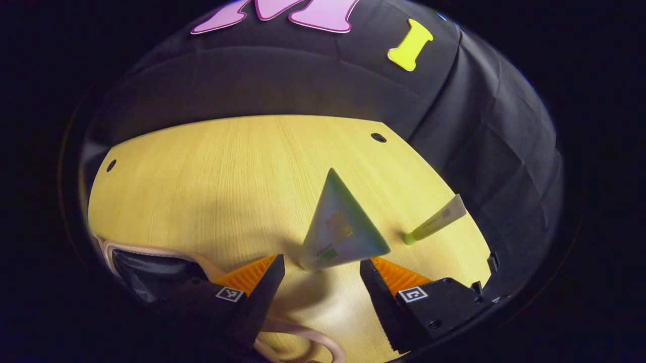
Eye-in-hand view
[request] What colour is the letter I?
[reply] The letter I is yellow.
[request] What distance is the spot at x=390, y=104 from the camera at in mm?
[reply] about 511 mm
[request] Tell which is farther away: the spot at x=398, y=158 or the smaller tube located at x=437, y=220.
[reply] the spot at x=398, y=158
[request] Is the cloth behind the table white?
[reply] No, the cloth behind the table is black.
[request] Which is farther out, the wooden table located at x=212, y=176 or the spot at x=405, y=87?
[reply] the spot at x=405, y=87
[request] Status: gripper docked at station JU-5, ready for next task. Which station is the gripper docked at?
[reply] The gripper is docked at station JU-5.
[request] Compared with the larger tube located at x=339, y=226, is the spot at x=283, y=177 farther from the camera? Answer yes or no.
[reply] yes
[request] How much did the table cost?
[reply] I can't tell the table's price from the photo.
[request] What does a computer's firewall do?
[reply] A firewall filters network traffic to block unwanted connections.
